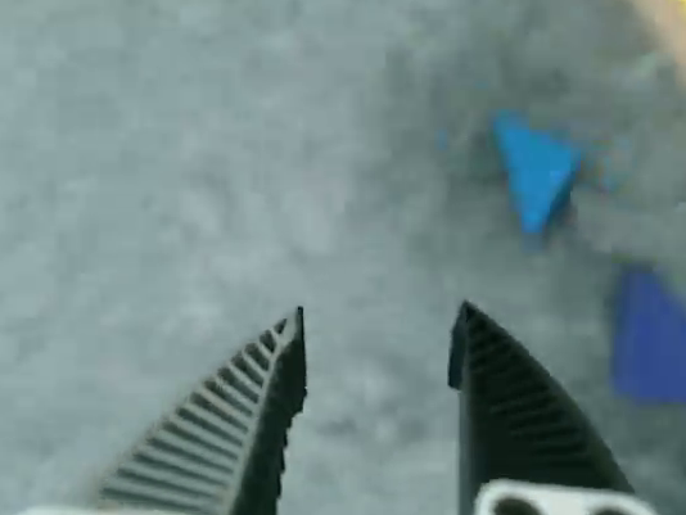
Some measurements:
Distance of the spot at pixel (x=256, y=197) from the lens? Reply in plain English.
The camera is separated from the spot at pixel (x=256, y=197) by 9.4 in.

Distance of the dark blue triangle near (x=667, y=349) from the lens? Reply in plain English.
The camera is separated from the dark blue triangle near (x=667, y=349) by 7.6 in.

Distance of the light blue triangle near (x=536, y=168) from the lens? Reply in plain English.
The camera is separated from the light blue triangle near (x=536, y=168) by 8.1 in.

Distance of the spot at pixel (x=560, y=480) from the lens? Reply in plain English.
The camera is separated from the spot at pixel (x=560, y=480) by 3.2 in.

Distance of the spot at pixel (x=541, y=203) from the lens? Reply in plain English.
The camera is separated from the spot at pixel (x=541, y=203) by 8.0 in.

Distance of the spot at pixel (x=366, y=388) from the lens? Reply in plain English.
The camera is separated from the spot at pixel (x=366, y=388) by 8.9 in.

